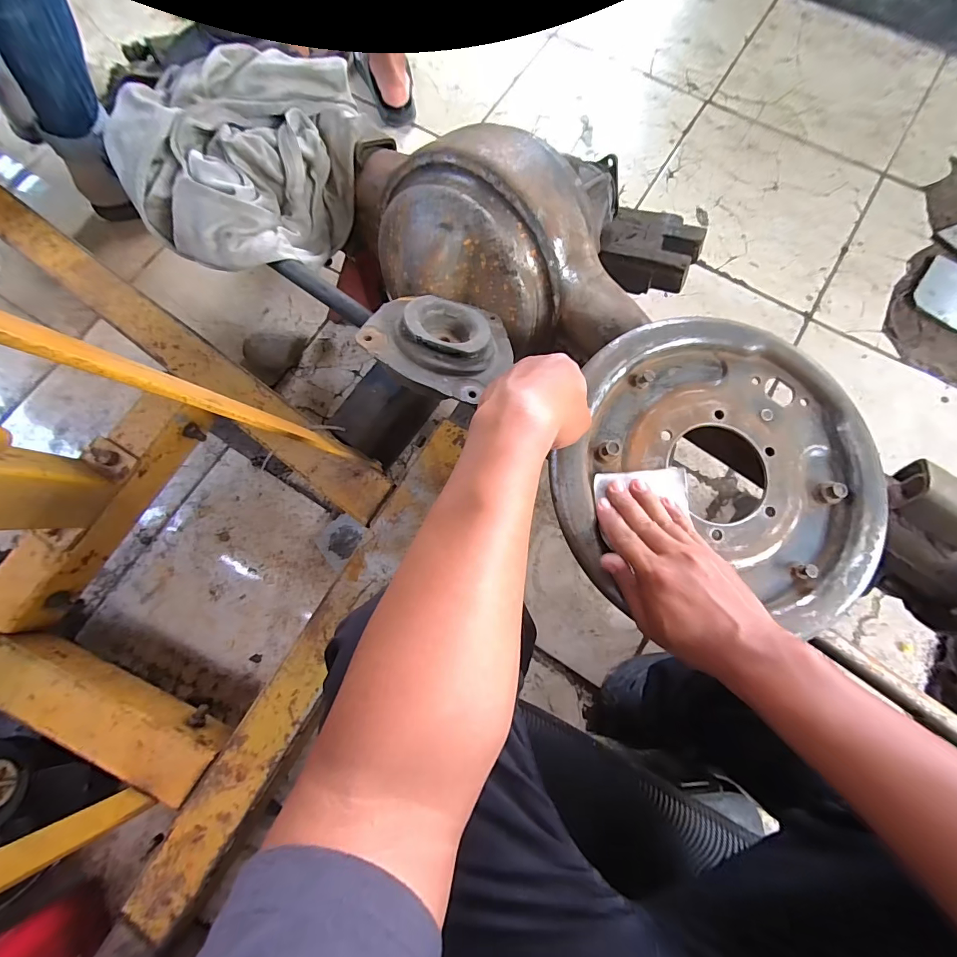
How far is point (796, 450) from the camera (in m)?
0.36
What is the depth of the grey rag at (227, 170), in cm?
48.4
